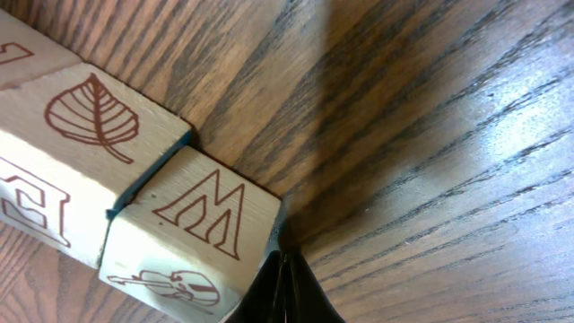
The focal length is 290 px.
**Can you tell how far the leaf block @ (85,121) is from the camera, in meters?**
0.062m

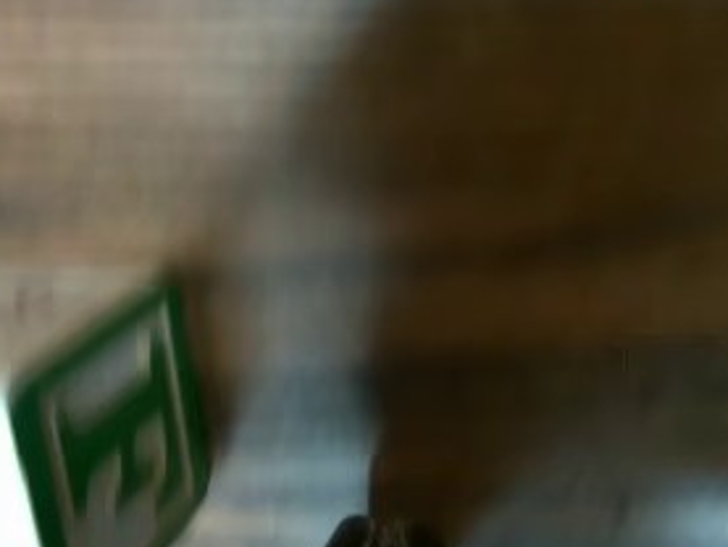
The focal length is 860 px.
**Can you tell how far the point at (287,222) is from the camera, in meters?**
0.089m

